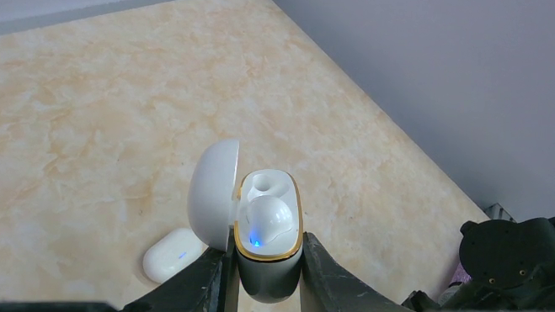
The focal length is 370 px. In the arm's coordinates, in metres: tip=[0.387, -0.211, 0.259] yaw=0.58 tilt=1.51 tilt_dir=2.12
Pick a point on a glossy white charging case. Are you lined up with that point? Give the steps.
Glossy white charging case: at (258, 208)
Where the gripper would land if it went straight down: (267, 241)
Offset right in the image ≈ -0.018 m
Offset up in the image ≈ -0.007 m, after correcting for the viewing angle (in raw pixels, the point is above the landing spot)
Image right, in the arm's axes = (cos(yaw), sin(yaw)) = (cos(0.58), sin(0.58)) = (0.836, 0.548)
Image up, in the arm's axes = (-sin(yaw), cos(yaw)) = (-0.548, 0.836)
Move = offset right × image right + offset up × image up = -0.018 × (0.836, 0.548) + (-0.007) × (-0.548, 0.836) = (-0.011, -0.016) m
Target = tip + move = (0.387, -0.211) + (-0.011, -0.016) = (0.376, -0.227) m
Distance to move = √((-0.011)² + (-0.016)²) = 0.019 m
Lined up (within 0.02 m)? 0.019 < 0.02, so yes
